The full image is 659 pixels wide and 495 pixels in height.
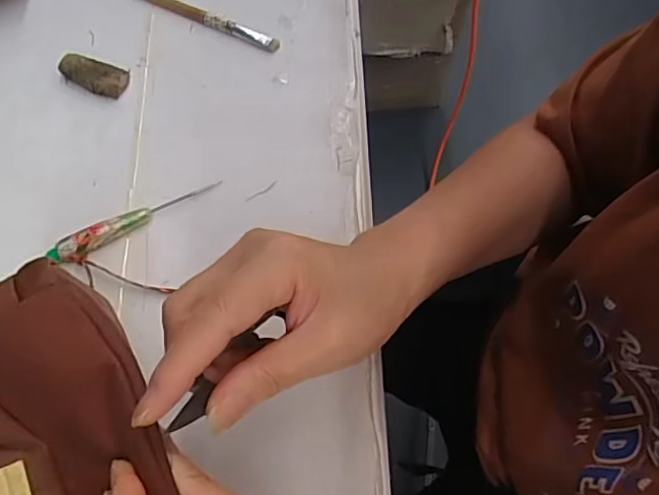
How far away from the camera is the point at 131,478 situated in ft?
0.702

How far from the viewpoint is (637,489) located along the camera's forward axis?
264 mm

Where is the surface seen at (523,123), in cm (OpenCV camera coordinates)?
(13.5, -8.6, 40.0)

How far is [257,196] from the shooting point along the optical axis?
15.16 inches

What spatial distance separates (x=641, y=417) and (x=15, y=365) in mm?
293

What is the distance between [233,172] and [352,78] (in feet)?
0.363

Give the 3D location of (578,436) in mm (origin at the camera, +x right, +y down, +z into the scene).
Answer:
(141, 107, 327)

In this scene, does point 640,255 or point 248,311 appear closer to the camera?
point 248,311

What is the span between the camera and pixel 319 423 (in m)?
0.317

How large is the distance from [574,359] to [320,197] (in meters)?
0.186

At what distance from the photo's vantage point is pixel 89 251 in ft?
1.199

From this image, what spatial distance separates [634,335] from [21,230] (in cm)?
37.3

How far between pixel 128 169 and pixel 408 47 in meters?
0.821

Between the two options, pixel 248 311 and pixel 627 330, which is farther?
pixel 627 330

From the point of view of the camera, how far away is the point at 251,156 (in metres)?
0.395

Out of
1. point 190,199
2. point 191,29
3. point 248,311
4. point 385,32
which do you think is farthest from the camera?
point 385,32

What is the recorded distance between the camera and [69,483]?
237 millimetres

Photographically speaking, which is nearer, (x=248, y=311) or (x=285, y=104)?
(x=248, y=311)

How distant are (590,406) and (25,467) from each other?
0.951 ft

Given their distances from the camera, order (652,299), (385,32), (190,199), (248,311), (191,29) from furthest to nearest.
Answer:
(385,32)
(191,29)
(190,199)
(652,299)
(248,311)

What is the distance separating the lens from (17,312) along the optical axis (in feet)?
0.731

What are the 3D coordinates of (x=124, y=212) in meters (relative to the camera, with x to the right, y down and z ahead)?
(-0.136, -0.023, 0.382)

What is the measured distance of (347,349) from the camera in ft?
0.818
